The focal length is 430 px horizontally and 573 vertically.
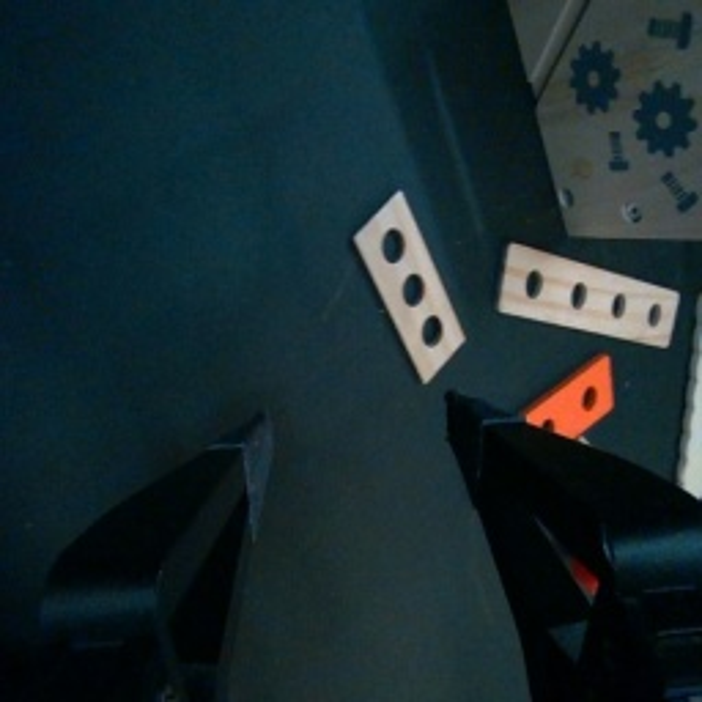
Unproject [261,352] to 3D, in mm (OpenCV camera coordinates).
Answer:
(-40, -1, 189)

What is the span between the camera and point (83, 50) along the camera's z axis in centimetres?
15.2

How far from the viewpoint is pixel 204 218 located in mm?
173

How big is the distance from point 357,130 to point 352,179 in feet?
0.053

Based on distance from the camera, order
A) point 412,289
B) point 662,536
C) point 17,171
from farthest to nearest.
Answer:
1. point 412,289
2. point 17,171
3. point 662,536

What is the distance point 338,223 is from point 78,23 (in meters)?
0.110

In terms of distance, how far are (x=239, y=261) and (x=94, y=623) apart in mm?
129

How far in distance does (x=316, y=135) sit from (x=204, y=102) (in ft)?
0.152

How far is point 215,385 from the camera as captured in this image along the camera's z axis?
0.184 m

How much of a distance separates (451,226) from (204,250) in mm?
116

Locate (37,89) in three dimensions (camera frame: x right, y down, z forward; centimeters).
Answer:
(-11.1, -7.0, 14.9)

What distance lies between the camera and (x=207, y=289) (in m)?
0.178

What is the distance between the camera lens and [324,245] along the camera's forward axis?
0.193 metres

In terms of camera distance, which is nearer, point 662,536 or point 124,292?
point 662,536

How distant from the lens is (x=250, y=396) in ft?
0.622

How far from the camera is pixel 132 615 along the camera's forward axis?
0.224 feet

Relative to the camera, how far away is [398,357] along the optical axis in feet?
0.702

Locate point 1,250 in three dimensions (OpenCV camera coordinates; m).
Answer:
(-0.126, -0.028, 0.153)

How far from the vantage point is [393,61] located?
0.626ft

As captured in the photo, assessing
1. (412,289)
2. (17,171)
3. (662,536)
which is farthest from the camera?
(412,289)

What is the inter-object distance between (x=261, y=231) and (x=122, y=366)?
70 millimetres

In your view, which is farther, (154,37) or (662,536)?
(154,37)
